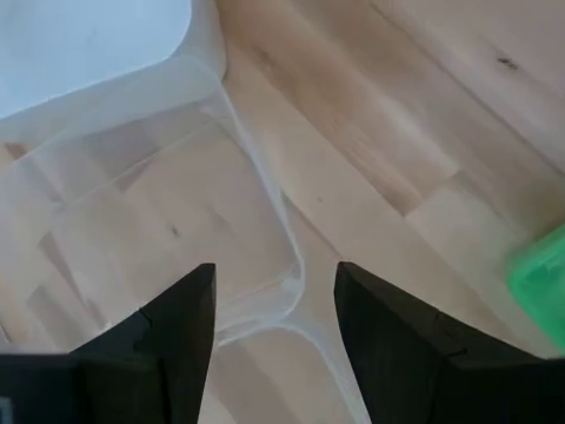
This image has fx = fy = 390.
[INFO] the green basket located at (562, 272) lateral displacement relative to the gripper: right by 17 cm
[INFO] the green basket depth along approach from the gripper tips: 9 cm
